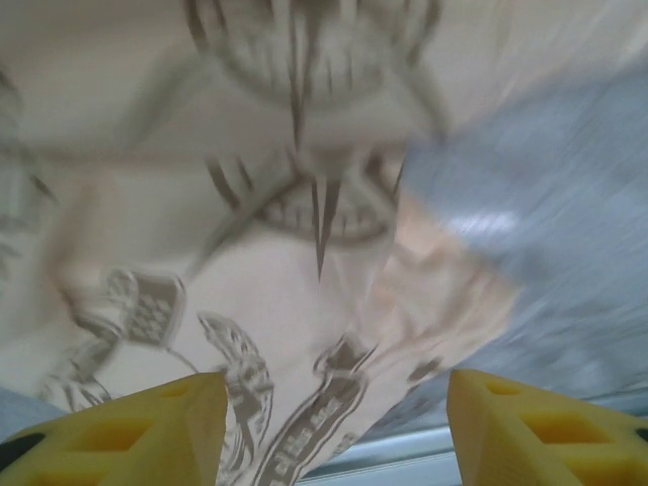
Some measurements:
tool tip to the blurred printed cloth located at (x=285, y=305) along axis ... 2 in
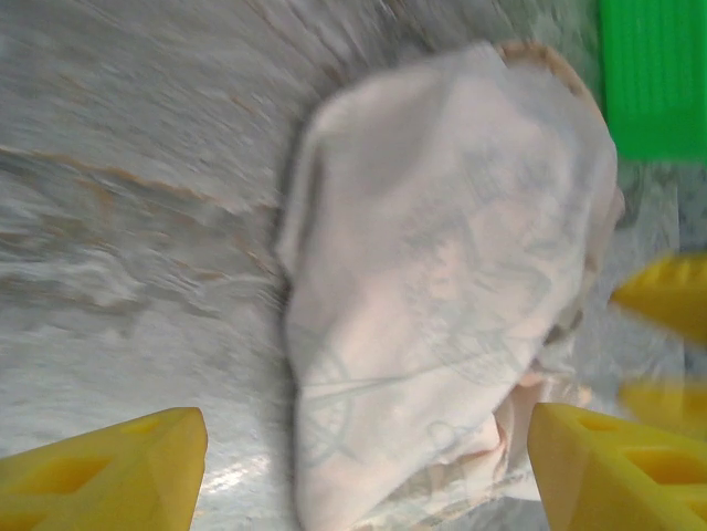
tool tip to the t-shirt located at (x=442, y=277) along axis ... 4 in
